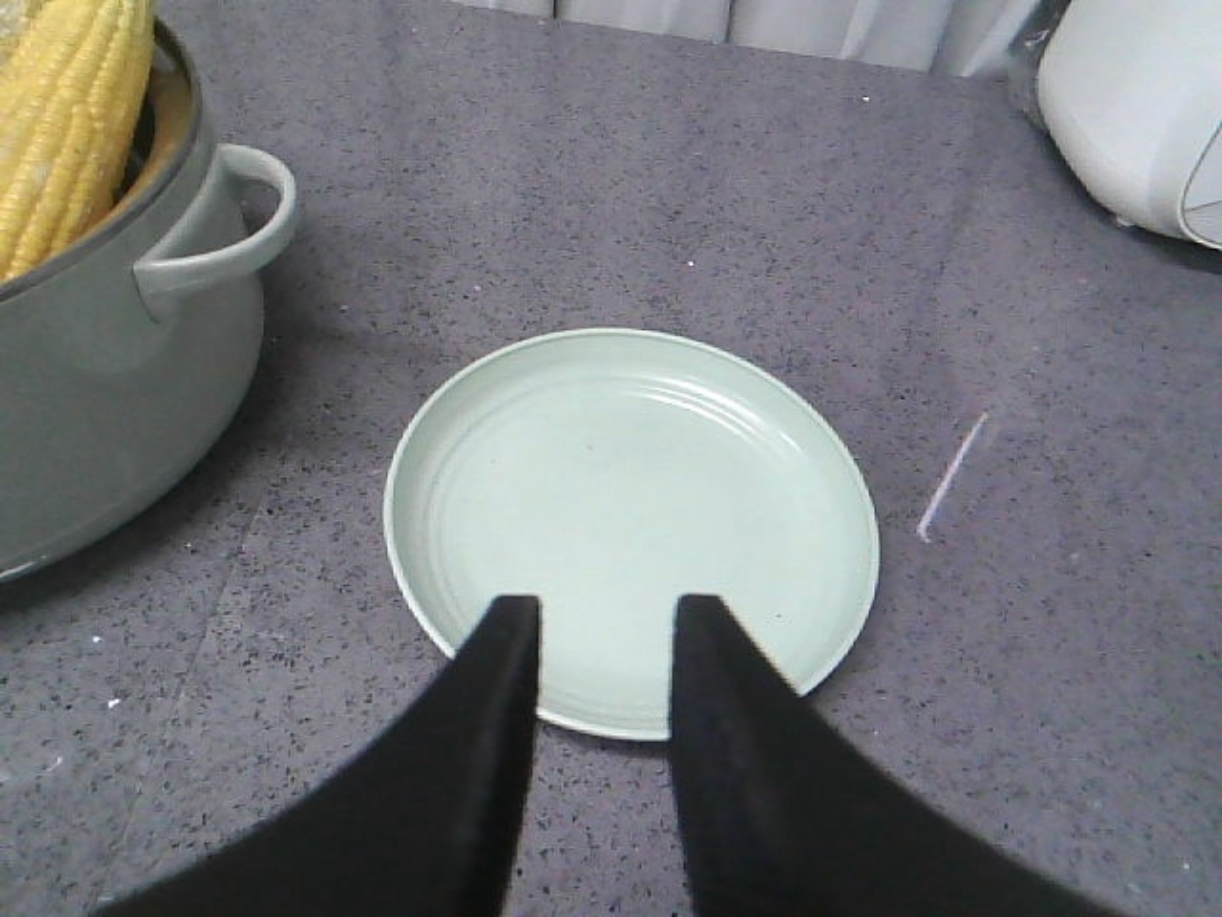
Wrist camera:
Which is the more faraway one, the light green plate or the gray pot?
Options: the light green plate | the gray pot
the light green plate
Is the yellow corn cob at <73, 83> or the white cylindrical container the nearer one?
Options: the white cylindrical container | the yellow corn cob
the yellow corn cob
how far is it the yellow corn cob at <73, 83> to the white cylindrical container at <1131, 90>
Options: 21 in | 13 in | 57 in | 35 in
21 in
